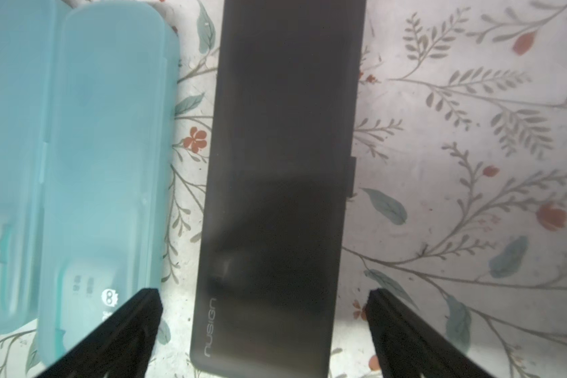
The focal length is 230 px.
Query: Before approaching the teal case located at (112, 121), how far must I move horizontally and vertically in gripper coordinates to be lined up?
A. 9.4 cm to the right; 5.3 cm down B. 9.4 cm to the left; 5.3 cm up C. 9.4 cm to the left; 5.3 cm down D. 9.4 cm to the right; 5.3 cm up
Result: B. 9.4 cm to the left; 5.3 cm up
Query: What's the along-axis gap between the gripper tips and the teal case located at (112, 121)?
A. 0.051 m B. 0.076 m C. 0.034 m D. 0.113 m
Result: B. 0.076 m
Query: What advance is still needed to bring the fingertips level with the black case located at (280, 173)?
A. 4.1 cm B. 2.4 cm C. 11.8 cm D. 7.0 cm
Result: A. 4.1 cm
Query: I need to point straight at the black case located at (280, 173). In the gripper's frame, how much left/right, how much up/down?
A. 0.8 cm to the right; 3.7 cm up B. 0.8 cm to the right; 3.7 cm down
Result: A. 0.8 cm to the right; 3.7 cm up
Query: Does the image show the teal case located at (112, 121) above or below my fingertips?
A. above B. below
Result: A. above
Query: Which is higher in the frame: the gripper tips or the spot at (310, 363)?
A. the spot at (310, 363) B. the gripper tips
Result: B. the gripper tips
